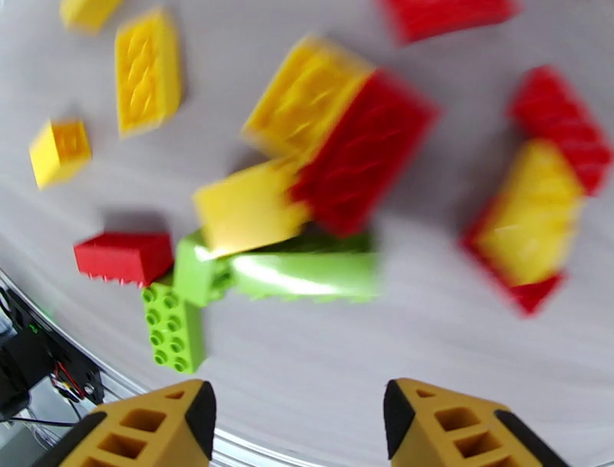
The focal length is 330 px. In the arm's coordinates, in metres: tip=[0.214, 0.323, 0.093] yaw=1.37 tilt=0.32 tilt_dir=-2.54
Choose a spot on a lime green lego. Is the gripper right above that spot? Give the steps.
Lime green lego: at (173, 319)
Spot straight below the gripper: (345, 292)
Gap right in the picture ≈ -0.093 m
Gap up in the picture ≈ -0.019 m
Picture right, in the arm's axes = (cos(yaw), sin(yaw)) = (cos(1.37), sin(1.37)) = (0.199, 0.980)
Picture up, in the arm's axes = (-sin(yaw), cos(yaw)) = (-0.980, 0.199)
Move = gap right × picture right + gap up × picture up = -0.093 × (0.199, 0.980) + (-0.019) × (-0.980, 0.199) = (0.000, -0.095) m
Goal = tip + move = (0.214, 0.323) + (0.000, -0.095) = (0.214, 0.228) m
Length of the move = √(0.000² + (-0.095)²) = 0.095 m
Lined up (within 0.02 m)? 0.095 ≥ 0.02, so no
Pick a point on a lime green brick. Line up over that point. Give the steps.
Lime green brick: at (203, 278)
Spot straight below the gripper: (345, 292)
Gap right in the picture ≈ -0.061 m
Gap up in the picture ≈ 0.015 m
Picture right, in the arm's axes = (cos(yaw), sin(yaw)) = (cos(1.37), sin(1.37)) = (0.199, 0.980)
Picture up, in the arm's axes = (-sin(yaw), cos(yaw)) = (-0.980, 0.199)
Move = gap right × picture right + gap up × picture up = -0.061 × (0.199, 0.980) + 0.015 × (-0.980, 0.199) = (-0.027, -0.057) m
Goal = tip + move = (0.214, 0.323) + (-0.027, -0.057) = (0.187, 0.266) m
Length of the move = √((-0.027)² + (-0.057)²) = 0.063 m
Lined up to begin with (within 0.02 m)? 0.063 ≥ 0.02, so no
